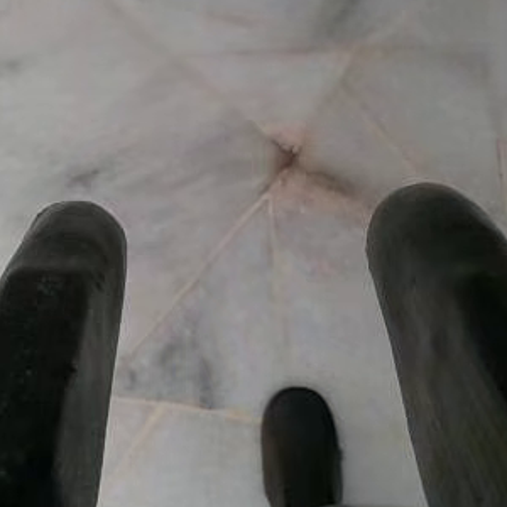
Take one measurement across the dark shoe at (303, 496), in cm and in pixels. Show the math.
True size: about 6.4 cm
Opposite edges: (267, 496), (340, 496)
Size in pixels = 340 - 267 = 73 px
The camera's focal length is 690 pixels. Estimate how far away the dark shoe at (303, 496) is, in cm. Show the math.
Distance from the camera = focal length * true size / size in pixels = 690 * 6.4 / 73 = 60.5 cm
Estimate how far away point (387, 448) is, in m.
0.633
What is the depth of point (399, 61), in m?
0.736
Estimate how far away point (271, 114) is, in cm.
72.1
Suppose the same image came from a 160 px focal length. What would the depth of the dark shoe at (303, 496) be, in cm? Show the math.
Distance from the camera = focal length * true size / size in pixels = 160 * 6.4 / 73 = 14.0 cm
